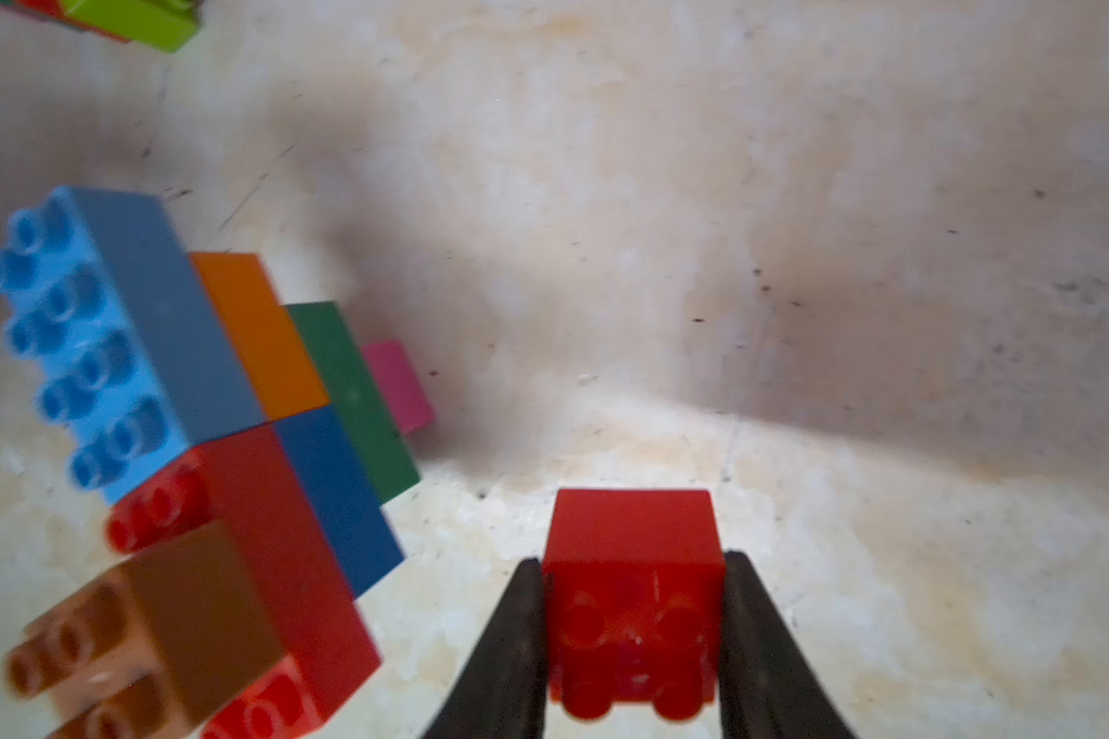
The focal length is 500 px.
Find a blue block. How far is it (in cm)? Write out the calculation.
Pixel: (148, 390)
Endpoints: (46, 201), (176, 457)
Size in pixels = sqrt((176 - 46)^2 + (457 - 201)^2) = 287 px
Physical size: about 6.4 cm
Depth = focal length * physical size / size in pixels = 500 * 6.4 / 287 = 11.1 cm
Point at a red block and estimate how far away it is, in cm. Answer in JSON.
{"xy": [635, 566], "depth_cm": 8.3}
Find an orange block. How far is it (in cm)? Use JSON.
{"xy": [256, 322], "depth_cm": 13.7}
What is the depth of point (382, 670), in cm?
19.4
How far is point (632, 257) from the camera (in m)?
0.16
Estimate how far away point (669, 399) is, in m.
0.16
